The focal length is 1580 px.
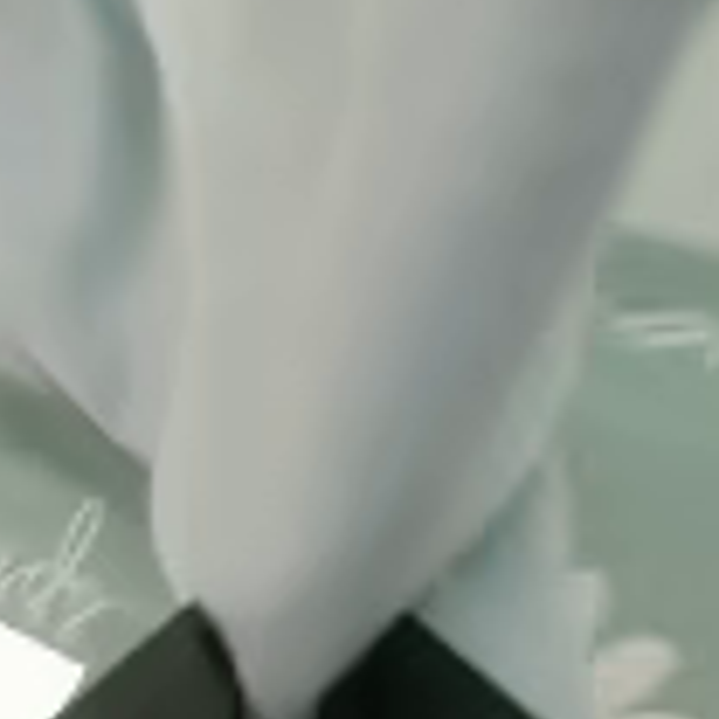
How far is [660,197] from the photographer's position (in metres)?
0.335

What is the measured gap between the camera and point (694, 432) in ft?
1.124

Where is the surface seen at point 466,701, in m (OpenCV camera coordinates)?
(0.010, 0.033, 0.153)

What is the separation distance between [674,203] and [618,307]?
2.7 cm

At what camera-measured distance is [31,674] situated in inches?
18.61

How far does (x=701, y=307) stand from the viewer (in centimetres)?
33.6

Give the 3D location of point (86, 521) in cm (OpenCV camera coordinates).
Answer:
(-7.8, 4.6, 44.9)

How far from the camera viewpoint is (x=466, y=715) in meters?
0.150

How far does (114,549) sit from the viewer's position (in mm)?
444

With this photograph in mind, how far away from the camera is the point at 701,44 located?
0.323 meters

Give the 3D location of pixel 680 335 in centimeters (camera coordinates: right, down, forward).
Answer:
(6.8, -0.5, 34.0)

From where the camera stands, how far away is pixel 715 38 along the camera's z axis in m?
0.320

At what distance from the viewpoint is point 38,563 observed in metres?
0.463
